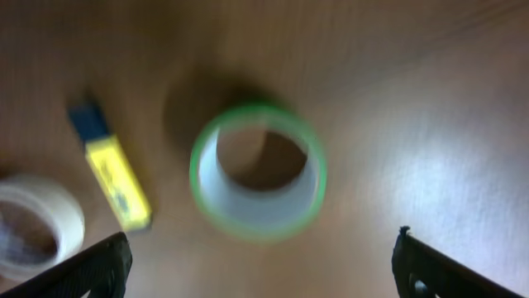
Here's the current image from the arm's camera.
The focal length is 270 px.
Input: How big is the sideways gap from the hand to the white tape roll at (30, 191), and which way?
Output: Best guess: 8.4 in left.
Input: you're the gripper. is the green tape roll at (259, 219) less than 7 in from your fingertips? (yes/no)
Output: Yes.
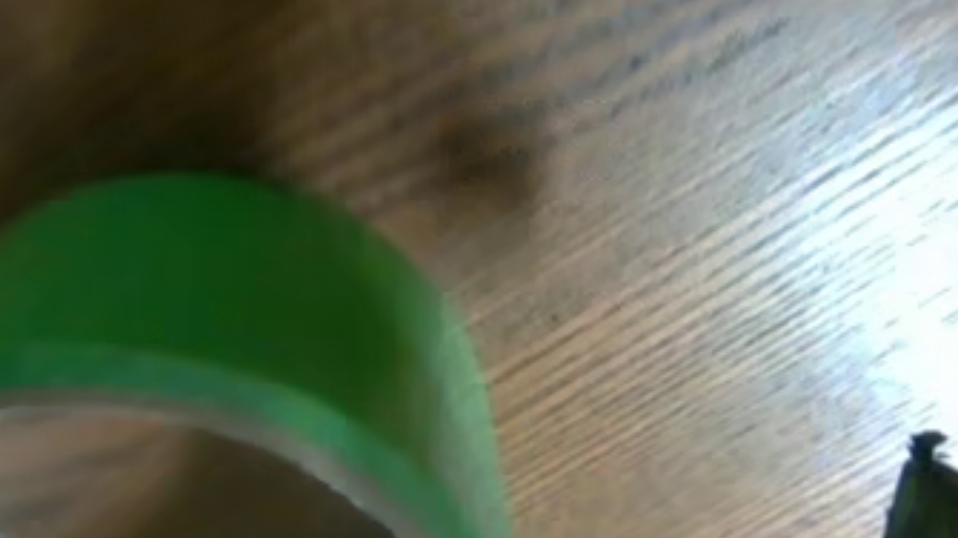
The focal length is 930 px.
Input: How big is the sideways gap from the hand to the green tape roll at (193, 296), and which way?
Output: Best guess: 1.0 in left.
